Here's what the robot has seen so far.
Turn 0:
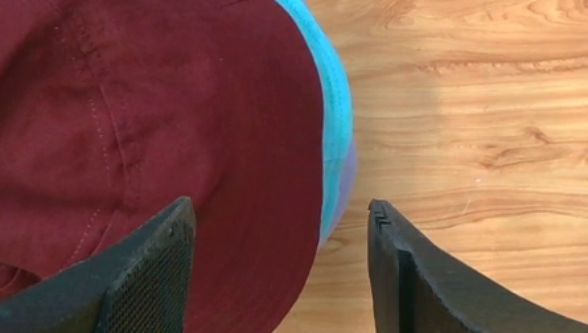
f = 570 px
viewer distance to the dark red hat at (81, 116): 8.2 inches
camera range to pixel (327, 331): 16.3 inches
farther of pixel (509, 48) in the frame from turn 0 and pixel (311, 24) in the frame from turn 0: Pixel (509, 48) in the frame from turn 0
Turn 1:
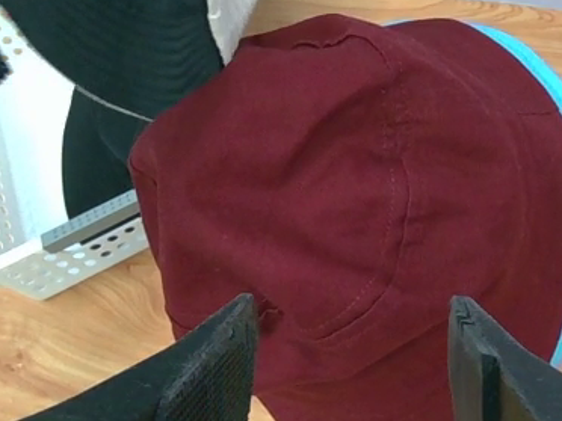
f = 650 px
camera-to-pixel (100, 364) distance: 20.7 inches
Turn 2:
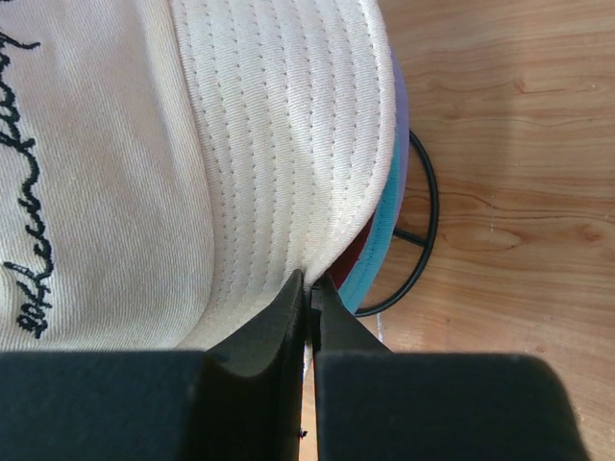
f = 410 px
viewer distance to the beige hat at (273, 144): 5.3 inches
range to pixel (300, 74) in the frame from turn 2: 5.2 inches
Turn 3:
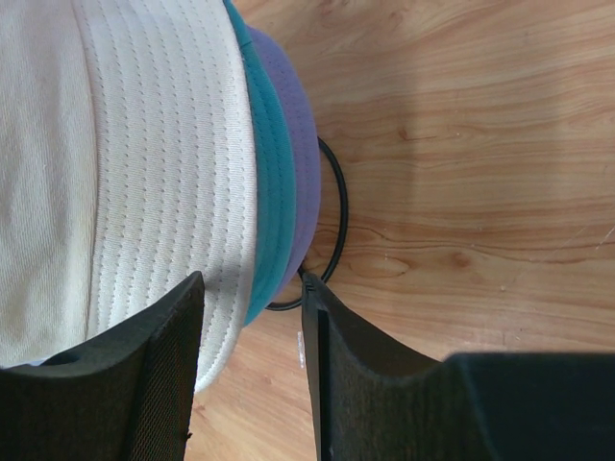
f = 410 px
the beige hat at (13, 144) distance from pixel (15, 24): 1.6 inches
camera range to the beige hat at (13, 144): 5.1 inches
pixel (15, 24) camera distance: 5.1 inches
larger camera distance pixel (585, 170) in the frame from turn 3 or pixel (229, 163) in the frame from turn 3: Pixel (585, 170) in the frame from turn 3
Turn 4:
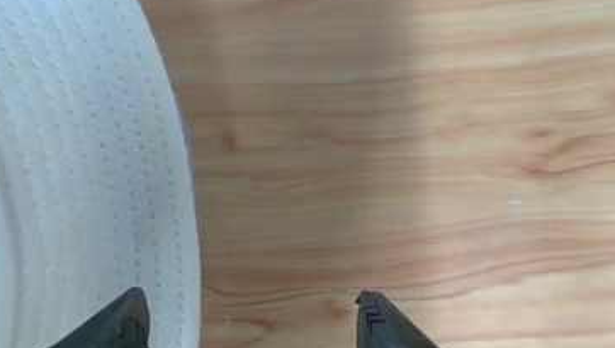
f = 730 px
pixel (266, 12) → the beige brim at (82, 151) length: 6.1 inches
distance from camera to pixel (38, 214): 6.5 inches
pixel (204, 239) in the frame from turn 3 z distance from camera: 5.8 inches
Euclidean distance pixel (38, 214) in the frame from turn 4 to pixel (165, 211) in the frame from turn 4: 1.4 inches
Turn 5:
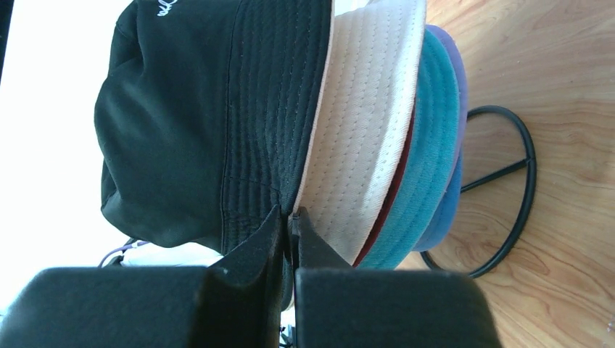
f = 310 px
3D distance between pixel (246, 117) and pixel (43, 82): 39.1 inches
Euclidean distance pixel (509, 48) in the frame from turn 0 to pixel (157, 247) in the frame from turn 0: 16.2 inches
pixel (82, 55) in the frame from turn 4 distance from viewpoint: 7.0 inches
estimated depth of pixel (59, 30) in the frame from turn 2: 4.7 inches
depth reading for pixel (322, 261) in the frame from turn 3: 11.7 inches
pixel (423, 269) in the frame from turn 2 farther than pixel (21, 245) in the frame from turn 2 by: 5.2 inches
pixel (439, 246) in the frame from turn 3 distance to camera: 9.3 inches
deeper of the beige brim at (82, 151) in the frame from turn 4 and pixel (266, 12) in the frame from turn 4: Pixel (266, 12) in the frame from turn 4
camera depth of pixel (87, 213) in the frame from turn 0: 7.9 inches
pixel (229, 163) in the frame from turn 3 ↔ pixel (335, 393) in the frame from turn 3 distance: 3.8 inches
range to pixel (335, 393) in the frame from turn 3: 2.9 inches
